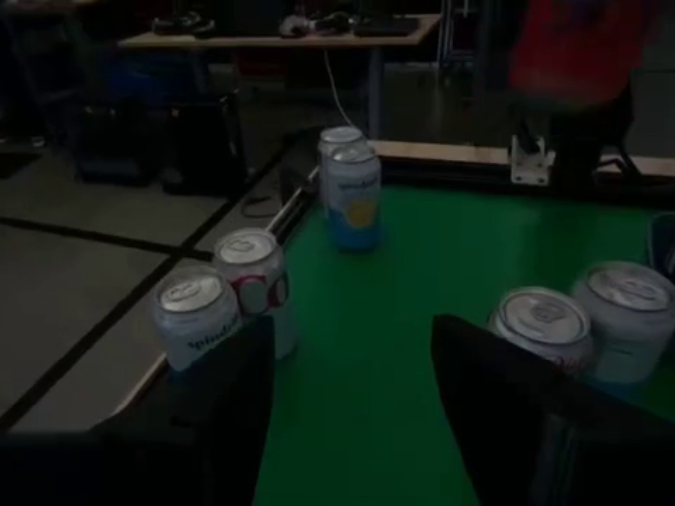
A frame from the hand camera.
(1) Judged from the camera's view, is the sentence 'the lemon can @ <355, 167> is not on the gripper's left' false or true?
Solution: true
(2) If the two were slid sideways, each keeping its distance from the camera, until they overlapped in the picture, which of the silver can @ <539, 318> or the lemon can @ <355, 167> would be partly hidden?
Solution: the lemon can
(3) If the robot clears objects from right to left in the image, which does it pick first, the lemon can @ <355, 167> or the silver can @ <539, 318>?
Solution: the silver can
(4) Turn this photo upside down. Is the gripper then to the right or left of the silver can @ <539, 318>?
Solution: right
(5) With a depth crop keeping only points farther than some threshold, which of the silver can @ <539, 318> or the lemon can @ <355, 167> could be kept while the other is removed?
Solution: the lemon can
